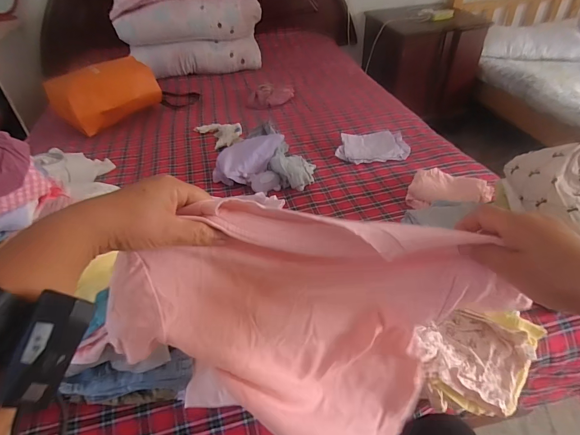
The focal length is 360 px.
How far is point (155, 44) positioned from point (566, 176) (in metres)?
1.705

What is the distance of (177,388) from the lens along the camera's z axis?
1.713 ft

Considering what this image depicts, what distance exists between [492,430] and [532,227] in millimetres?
954

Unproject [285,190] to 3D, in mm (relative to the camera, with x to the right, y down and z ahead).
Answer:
(-14, -73, 961)

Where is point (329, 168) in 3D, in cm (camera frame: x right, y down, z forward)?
(11.4, -14.6, 105.4)

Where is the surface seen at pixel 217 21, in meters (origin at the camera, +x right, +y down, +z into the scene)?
(-0.343, -0.923, 1.665)

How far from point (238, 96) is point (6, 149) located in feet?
3.339

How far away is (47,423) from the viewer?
515 mm

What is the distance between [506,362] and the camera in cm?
53.9

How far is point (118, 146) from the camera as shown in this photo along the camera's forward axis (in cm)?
121.7

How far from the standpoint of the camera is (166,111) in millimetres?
1441

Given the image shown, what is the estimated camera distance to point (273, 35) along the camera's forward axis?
7.101 feet

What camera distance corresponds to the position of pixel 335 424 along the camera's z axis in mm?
396

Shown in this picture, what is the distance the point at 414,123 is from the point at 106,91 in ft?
3.559

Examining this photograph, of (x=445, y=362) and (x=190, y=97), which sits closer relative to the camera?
(x=445, y=362)

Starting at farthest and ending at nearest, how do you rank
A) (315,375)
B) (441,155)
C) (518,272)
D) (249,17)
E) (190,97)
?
(249,17), (190,97), (441,155), (315,375), (518,272)

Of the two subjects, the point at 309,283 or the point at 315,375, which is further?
the point at 315,375

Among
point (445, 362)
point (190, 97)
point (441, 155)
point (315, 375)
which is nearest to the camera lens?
point (315, 375)

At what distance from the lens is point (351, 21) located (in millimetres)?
2266

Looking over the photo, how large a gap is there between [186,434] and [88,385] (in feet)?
0.516

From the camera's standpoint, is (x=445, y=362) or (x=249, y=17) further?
(x=249, y=17)

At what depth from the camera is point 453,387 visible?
0.513 metres

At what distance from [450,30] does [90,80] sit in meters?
1.768
